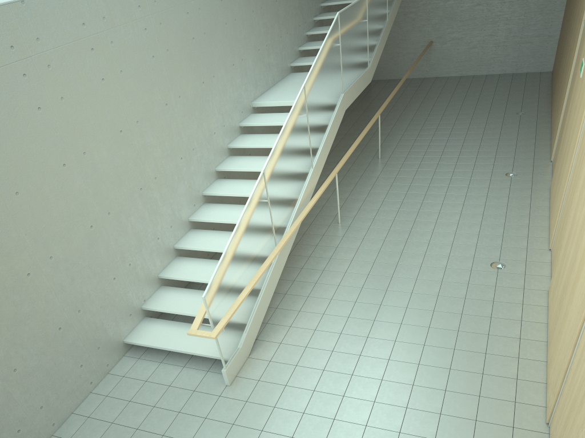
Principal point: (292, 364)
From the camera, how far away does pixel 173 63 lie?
236 inches

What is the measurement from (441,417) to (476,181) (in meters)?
5.40

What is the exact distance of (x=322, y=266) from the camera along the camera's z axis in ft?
22.6

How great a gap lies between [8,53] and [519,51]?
12730 millimetres

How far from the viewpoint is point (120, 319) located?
5.82 metres

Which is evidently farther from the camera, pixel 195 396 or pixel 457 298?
pixel 457 298

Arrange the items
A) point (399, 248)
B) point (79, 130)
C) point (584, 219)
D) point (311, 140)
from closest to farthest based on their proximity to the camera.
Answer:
point (584, 219)
point (79, 130)
point (311, 140)
point (399, 248)

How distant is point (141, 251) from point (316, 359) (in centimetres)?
256

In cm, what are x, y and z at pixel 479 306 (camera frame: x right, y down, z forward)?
(222, -69, 578)

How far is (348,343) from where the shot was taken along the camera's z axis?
220 inches

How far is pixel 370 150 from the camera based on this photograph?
32.6 ft

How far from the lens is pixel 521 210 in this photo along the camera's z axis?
7.34m

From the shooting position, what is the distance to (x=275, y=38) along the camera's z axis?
327 inches

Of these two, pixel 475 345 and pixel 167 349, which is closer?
pixel 475 345

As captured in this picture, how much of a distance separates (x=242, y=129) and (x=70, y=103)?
3568mm

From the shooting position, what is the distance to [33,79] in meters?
4.31

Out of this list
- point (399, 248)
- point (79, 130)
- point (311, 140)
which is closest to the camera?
point (79, 130)

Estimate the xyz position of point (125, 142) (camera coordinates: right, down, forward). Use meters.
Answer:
(-1.88, -2.49, 5.45)

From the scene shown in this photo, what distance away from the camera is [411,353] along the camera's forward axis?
5.33m

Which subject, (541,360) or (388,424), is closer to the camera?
(388,424)

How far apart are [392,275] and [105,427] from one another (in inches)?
159

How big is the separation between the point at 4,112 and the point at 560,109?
27.4 feet

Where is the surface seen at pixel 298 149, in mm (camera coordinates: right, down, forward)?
(76, -2704, 6112)
